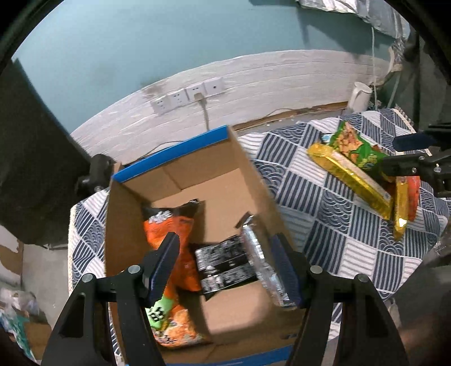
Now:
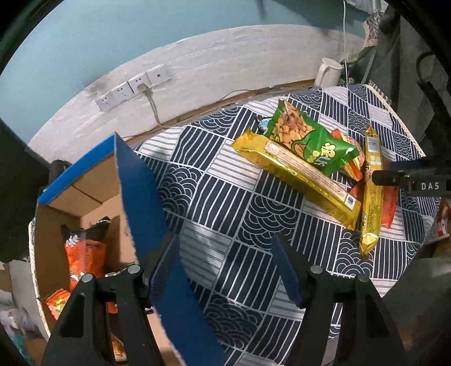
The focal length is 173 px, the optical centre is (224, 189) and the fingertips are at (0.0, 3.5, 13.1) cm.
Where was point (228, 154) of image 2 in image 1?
[301, 158]
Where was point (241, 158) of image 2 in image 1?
[311, 162]
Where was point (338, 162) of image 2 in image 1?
[377, 168]
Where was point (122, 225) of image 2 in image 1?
[210, 208]
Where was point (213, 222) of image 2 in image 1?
[299, 206]
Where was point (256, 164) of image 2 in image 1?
[322, 167]
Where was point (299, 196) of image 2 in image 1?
[352, 192]
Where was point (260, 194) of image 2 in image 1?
[327, 188]
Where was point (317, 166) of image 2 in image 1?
[364, 170]
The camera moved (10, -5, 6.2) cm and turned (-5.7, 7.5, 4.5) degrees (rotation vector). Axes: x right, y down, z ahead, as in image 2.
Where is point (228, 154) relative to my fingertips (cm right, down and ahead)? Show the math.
Match in image 1: (301, 158)
Lens distortion: too large to triangulate
Depth by eye ~ 26.5 cm
Right of the camera = (x - centre x) * depth / focal length = (228 - 224) * 26.5 / 173 = 0.6 cm
Down from the camera = (y - centre y) * depth / focal length = (154 - 189) * 26.5 / 173 = -5.4 cm
Offset = (right, down, depth) - fingertips = (0.6, -5.4, 26.5) - (0.0, 3.5, 13.1) = (0.6, -8.9, 13.4) cm
Is that point where the fingertips would close? no
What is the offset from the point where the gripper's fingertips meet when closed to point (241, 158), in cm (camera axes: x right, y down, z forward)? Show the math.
Match in image 1: (311, 162)
Lens distortion: too large to triangulate
Depth by eye ~ 26.3 cm
Right of the camera = (x - centre x) * depth / focal length = (241 - 224) * 26.3 / 173 = 2.6 cm
Down from the camera = (y - centre y) * depth / focal length = (158 - 189) * 26.3 / 173 = -4.7 cm
Offset = (right, down, depth) - fingertips = (2.6, -4.7, 26.3) - (0.0, 3.5, 13.1) = (2.6, -8.2, 13.2) cm
Is that point where the fingertips would close? no
